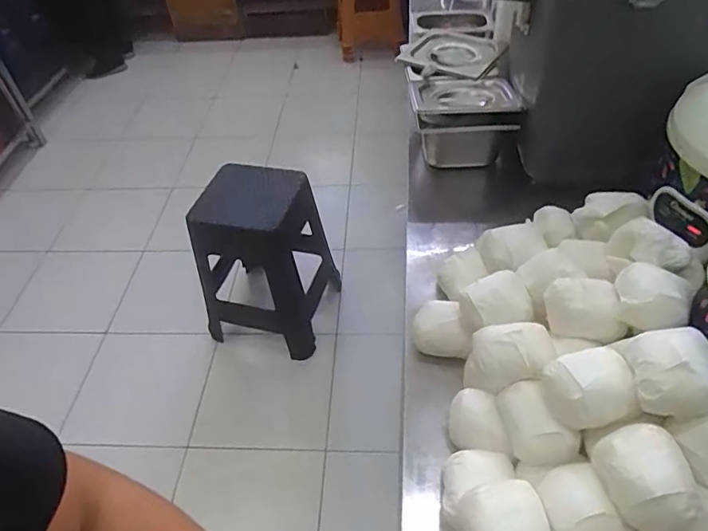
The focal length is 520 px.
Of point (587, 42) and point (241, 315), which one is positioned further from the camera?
point (241, 315)

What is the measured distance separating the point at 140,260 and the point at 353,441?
1205mm

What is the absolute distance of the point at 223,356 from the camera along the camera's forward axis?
5.745ft

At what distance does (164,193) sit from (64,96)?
1.705ft

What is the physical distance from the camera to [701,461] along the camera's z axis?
18.25 inches

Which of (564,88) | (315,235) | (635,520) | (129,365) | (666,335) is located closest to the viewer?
(635,520)

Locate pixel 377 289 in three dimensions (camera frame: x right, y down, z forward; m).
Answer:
(0.094, 0.097, 2.101)

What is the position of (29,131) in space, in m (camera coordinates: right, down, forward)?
(-1.328, -0.546, 2.142)

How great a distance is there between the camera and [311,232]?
1.67 metres

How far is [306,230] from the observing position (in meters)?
1.67

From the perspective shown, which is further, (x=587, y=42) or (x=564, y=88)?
(x=564, y=88)

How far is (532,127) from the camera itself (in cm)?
83.3

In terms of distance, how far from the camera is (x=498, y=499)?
0.46m

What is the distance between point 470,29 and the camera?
40.90 inches

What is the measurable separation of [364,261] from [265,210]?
664 millimetres

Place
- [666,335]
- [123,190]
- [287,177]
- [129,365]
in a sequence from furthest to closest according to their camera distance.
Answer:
[123,190]
[129,365]
[287,177]
[666,335]

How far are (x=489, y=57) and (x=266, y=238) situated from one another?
804mm

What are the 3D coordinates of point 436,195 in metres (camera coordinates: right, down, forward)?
(0.158, -0.133, 1.002)

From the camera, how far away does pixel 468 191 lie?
972 mm

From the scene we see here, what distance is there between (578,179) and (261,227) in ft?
2.88

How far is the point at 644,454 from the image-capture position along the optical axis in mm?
444

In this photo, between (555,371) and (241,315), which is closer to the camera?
(555,371)

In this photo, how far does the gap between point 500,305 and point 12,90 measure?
2182 millimetres
